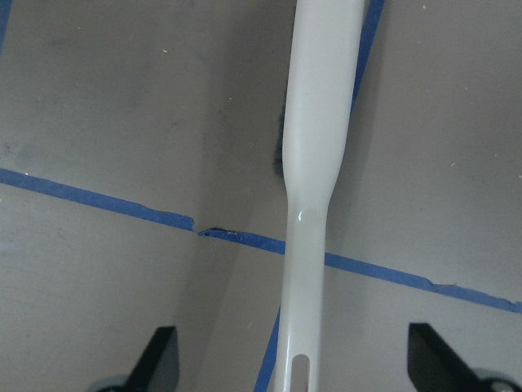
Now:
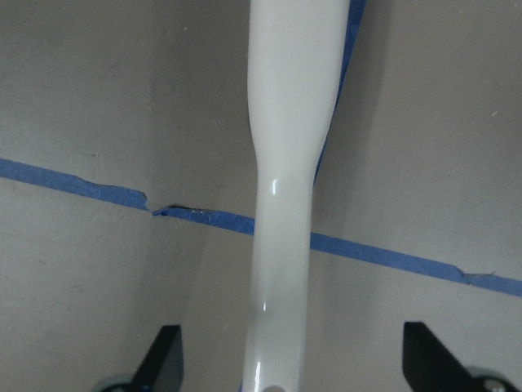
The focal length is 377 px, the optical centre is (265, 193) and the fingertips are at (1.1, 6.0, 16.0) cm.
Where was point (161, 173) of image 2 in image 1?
[206, 203]
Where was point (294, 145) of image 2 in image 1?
[315, 187]
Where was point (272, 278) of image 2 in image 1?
[296, 287]
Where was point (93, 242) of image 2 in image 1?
[149, 255]
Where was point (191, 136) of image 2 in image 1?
[230, 176]
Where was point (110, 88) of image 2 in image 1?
[172, 139]
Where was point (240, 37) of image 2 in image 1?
[270, 106]
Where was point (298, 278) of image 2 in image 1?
[316, 286]
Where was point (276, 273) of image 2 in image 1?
[300, 283]
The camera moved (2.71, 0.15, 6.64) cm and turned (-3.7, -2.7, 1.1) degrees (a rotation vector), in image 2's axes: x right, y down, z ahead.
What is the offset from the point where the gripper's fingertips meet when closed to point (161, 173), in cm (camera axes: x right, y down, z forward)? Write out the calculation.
Match in image 1: (206, 203)
Lens distortion: small
Corrected for the turn = (206, 203) rotated by (3.7, 2.7, -1.1) degrees = (224, 180)
Disparity in x = 224 - 161 = 63 px
Pixels from centre = 224 - 265 = -41 px
Depth = (focal length * move right - pixels from centre * move ahead) / disparity = (377 * 2.71 - (-41) * 6.64) / 63 = (1021.67 - (-272.24)) / 63 = 1293.91 / 63 = 20.5 cm
Right of the camera = (x - centre x) * depth / focal length = (161 - 265) * 20.5 / 377 = -5.7 cm
Down from the camera = (y - centre y) * depth / focal length = (173 - 193) * 20.5 / 377 = -1.1 cm
Offset = (right, down, depth) - fingertips = (-5.7, -1.1, 20.5) - (1.1, 6.0, 16.0) = (-6.8, -7.1, 4.5) cm
If I closed now, would that point be between the fingertips? no
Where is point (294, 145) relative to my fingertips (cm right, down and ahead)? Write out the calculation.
Match in image 1: (315, 187)
Lens distortion: small
Corrected for the turn = (315, 187) rotated by (3.7, 2.7, -1.1) degrees = (333, 161)
Disparity in x = 333 - 294 = 39 px
Pixels from centre = 333 - 265 = 68 px
Depth = (focal length * move right - pixels from centre * move ahead) / disparity = (377 * 2.71 - 68 * 6.64) / 39 = (1021.67 - 451.52) / 39 = 570.15 / 39 = 14.6 cm
Right of the camera = (x - centre x) * depth / focal length = (294 - 265) * 14.6 / 377 = 1.1 cm
Down from the camera = (y - centre y) * depth / focal length = (145 - 193) * 14.6 / 377 = -1.9 cm
Offset = (right, down, depth) - fingertips = (1.1, -1.9, 14.6) - (1.1, 6.0, 16.0) = (0.0, -7.9, -1.4) cm
If I closed now, would that point be between the fingertips? no
